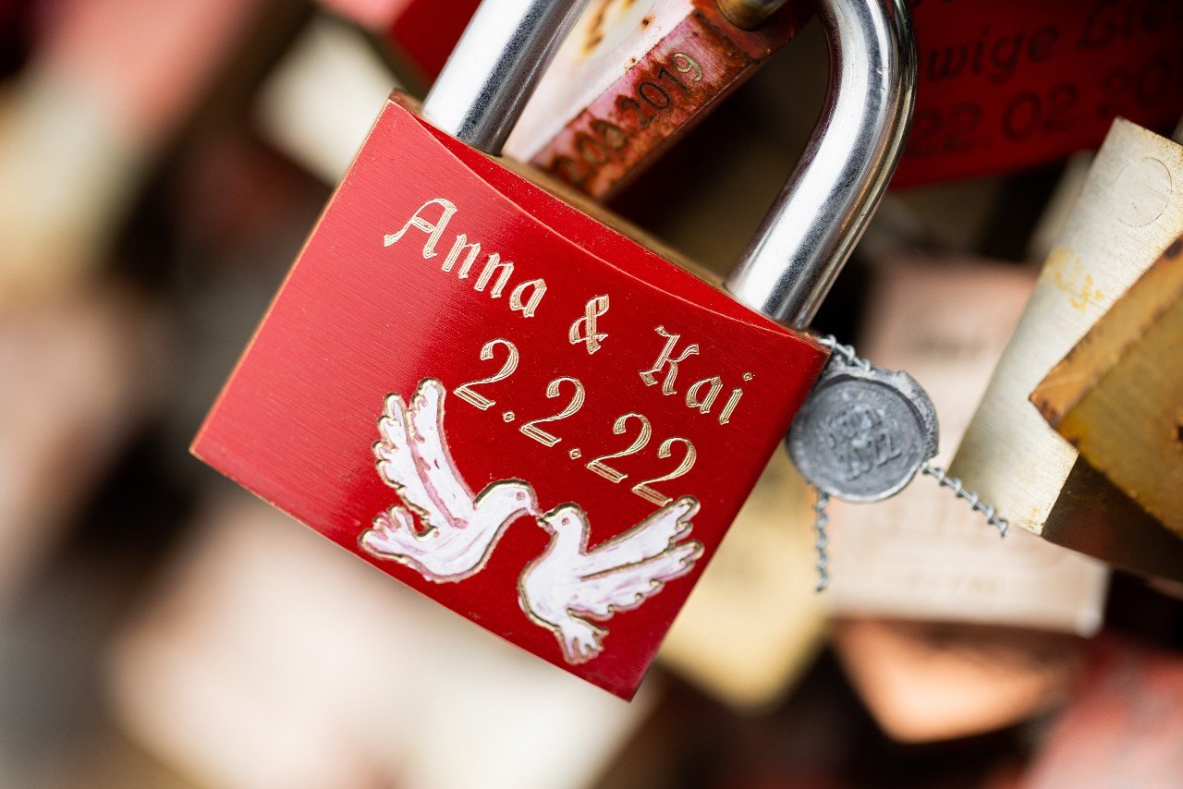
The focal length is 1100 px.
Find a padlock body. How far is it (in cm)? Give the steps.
Location: (506, 376)
Edges: (278, 296), (756, 471)
Apparent size = sqrt((756 - 278)^2 + (471 - 296)^2) = 509 px
True size ≈ 4.4 cm
Depth = focal length * true size / apparent size = 1100 * 4.4 / 509 = 9.5 cm
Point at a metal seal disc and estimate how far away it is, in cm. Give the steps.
Location: (862, 431)
Edges: (791, 456), (934, 408)
Apparent size = sqrt((934 - 791)^2 + (456 - 408)^2) = 151 px
True size ≈ 1.3 cm
Depth = focal length * true size / apparent size = 1100 * 1.3 / 151 = 9.5 cm
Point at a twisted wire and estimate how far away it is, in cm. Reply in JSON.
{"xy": [821, 539], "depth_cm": 10.3}
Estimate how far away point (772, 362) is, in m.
0.09
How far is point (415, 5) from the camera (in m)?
0.11
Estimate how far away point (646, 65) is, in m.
0.10
